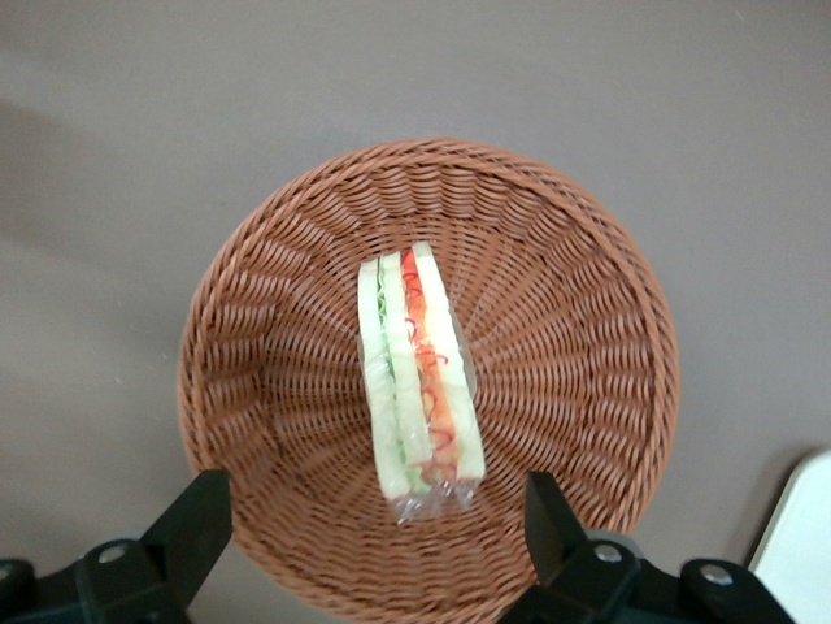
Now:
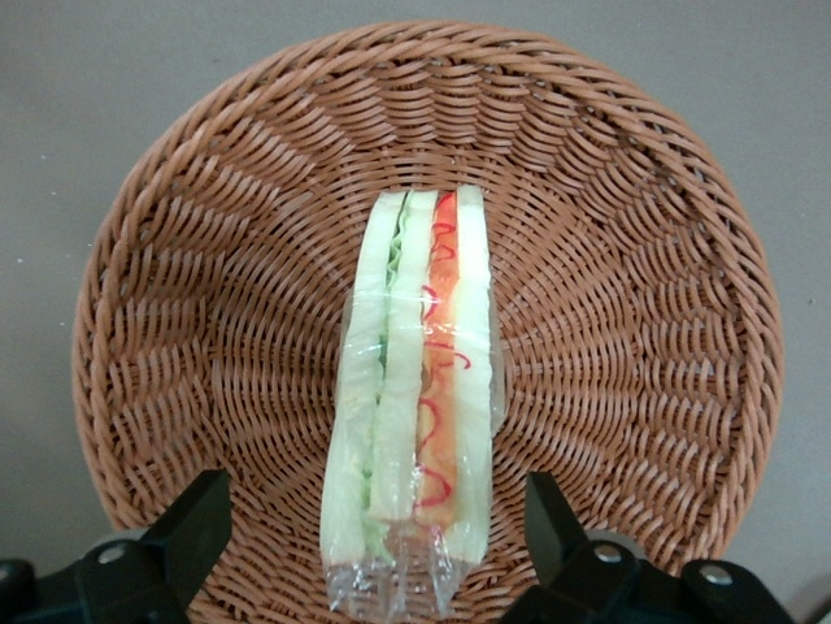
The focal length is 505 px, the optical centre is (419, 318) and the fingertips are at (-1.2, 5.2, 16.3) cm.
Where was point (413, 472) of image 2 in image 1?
[426, 431]
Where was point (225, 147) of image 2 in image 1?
[250, 264]
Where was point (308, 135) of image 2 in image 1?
[302, 239]
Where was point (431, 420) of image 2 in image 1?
[431, 400]
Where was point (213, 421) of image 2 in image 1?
[284, 459]
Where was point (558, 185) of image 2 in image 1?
[482, 222]
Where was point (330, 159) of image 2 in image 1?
[320, 249]
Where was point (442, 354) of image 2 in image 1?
[428, 358]
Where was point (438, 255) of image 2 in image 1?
[410, 295]
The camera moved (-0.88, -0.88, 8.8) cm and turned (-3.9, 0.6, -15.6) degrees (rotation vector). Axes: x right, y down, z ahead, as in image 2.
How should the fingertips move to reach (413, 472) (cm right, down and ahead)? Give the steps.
Match in image 1: (426, 431)
Lens distortion: small
Corrected for the turn = (426, 431) rotated by (3.9, -0.6, 15.6) degrees = (395, 393)
Parallax in y = 393 − 472 = -79 px
Pixels from centre = 393 − 318 = 75 px
Depth = (focal length × move down − pixels from centre × move ahead) ÷ parallax = (505 × (-0.88) − 75 × 8.8) ÷ (-79) = (-444.4 − 660) ÷ (-79) = -1104.4 ÷ (-79) = 14.0 cm
Right of the camera = (x − centre x) × depth ÷ focal length = (413 − 419) × 14.0 ÷ 505 = -0.2 cm
Down from the camera = (y − centre y) × depth ÷ focal length = (472 − 318) × 14.0 ÷ 505 = 4.3 cm
Offset = (right, down, depth) − fingertips = (-0.2, 4.3, 14.0) − (-1.2, 5.2, 16.3) = (1.0, -0.9, -2.3) cm
If I closed now, would that point be between the fingertips? maybe
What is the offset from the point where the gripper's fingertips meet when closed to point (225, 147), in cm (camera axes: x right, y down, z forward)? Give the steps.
Match in image 1: (250, 264)
Lens distortion: small
Corrected for the turn = (250, 264) rotated by (3.9, -0.6, 15.6) degrees = (268, 184)
Parallax in x = 268 − 225 = 43 px
Pixels from centre = 268 − 419 = -151 px
Depth = (focal length × move right − pixels from centre × move ahead) ÷ parallax = (505 × (-0.88) − (-151) × 8.8) ÷ 43 = (-444.4 − (-1328.8)) ÷ 43 = 884.4 ÷ 43 = 20.6 cm
Right of the camera = (x − centre x) × depth ÷ focal length = (225 − 419) × 20.6 ÷ 505 = -7.9 cm
Down from the camera = (y − centre y) × depth ÷ focal length = (147 − 318) × 20.6 ÷ 505 = -7.0 cm
Offset = (right, down, depth) − fingertips = (-7.9, -7.0, 20.6) − (-1.2, 5.2, 16.3) = (-6.7, -12.2, 4.3) cm
If I closed now, would that point be between the fingertips? no
